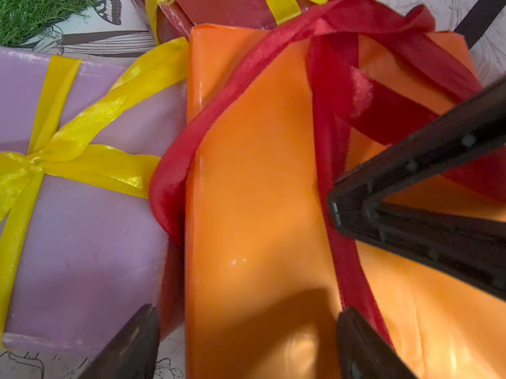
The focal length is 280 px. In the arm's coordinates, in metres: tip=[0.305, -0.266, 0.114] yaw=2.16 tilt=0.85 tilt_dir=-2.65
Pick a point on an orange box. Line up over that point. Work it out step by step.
Orange box: pixel (497, 361)
Going straight down, the gripper lands at: (249, 321)
Gap right in the image ≈ 0.087 m
Gap up in the image ≈ -0.012 m
Image right, in the arm's axes = (cos(yaw), sin(yaw)) = (cos(2.16), sin(2.16)) = (-0.556, 0.831)
Image up, in the arm's axes = (-sin(yaw), cos(yaw)) = (-0.831, -0.556)
Move = gap right × image right + gap up × image up = 0.087 × (-0.556, 0.831) + (-0.012) × (-0.831, -0.556) = (-0.038, 0.079) m
Target = tip + move = (0.305, -0.266) + (-0.038, 0.079) = (0.267, -0.187) m
Distance to move = √((-0.038)² + 0.079²) = 0.088 m
Already lined up (within 0.02 m)? 0.088 ≥ 0.02, so no
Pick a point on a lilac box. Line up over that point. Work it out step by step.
Lilac box: pixel (89, 275)
Going straight down, the gripper lands at: (249, 321)
Gap right in the image ≈ -0.065 m
Gap up in the image ≈ 0.015 m
Image right, in the arm's axes = (cos(yaw), sin(yaw)) = (cos(2.16), sin(2.16)) = (-0.556, 0.831)
Image up, in the arm's axes = (-sin(yaw), cos(yaw)) = (-0.831, -0.556)
Move = gap right × image right + gap up × image up = -0.065 × (-0.556, 0.831) + 0.015 × (-0.831, -0.556) = (0.024, -0.062) m
Target = tip + move = (0.305, -0.266) + (0.024, -0.062) = (0.329, -0.328) m
Distance to move = √(0.024² + (-0.062)²) = 0.066 m
Already lined up (within 0.02 m)? 0.066 ≥ 0.02, so no
